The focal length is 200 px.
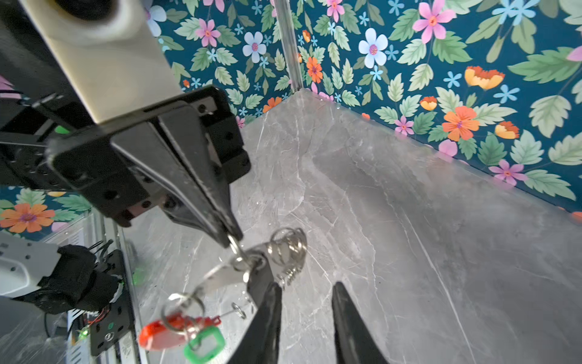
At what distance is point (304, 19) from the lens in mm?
656

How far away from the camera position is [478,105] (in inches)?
16.59

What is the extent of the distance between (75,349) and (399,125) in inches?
33.74

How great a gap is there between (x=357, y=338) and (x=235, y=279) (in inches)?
3.20

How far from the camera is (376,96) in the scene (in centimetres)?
60.6

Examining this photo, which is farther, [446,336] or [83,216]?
[83,216]

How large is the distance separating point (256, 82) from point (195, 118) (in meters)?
0.720

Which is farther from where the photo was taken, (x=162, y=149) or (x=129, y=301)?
(x=129, y=301)

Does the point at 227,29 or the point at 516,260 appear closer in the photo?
the point at 516,260

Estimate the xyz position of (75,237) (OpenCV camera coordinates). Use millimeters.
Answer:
(-626, 158, 554)

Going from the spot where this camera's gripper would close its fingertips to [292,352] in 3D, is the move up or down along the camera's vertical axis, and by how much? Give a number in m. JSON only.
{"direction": "down", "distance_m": 0.217}

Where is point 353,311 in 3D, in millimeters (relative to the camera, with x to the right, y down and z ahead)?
(18, 46, 75)

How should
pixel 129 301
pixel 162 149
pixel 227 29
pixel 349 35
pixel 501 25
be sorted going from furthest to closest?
pixel 227 29 → pixel 349 35 → pixel 129 301 → pixel 501 25 → pixel 162 149

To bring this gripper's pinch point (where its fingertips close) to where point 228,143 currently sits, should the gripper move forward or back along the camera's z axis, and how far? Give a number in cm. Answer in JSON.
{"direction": "forward", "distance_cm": 7.4}

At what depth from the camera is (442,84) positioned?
45.4cm

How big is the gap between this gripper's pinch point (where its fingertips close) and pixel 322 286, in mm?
321

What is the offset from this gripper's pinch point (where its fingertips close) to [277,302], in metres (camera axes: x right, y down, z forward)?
(-0.010, -0.002, -0.011)

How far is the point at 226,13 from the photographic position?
604 mm

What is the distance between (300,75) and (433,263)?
748 millimetres

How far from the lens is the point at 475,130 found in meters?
0.451

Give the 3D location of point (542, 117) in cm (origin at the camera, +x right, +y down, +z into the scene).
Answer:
(41.8, -9.6, 35.8)

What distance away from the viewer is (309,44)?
0.697 meters

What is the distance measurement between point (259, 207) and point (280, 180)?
0.090 m

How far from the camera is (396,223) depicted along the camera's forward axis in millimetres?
427

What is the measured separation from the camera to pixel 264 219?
489 millimetres

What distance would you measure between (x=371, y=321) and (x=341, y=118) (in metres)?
0.521

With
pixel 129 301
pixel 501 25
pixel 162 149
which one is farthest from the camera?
pixel 129 301
